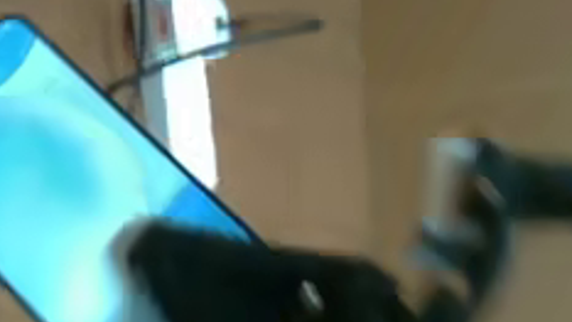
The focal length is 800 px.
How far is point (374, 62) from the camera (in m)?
0.984
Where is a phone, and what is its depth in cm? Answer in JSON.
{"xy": [40, 205], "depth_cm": 28.6}
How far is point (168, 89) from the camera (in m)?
0.601
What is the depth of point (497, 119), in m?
0.908
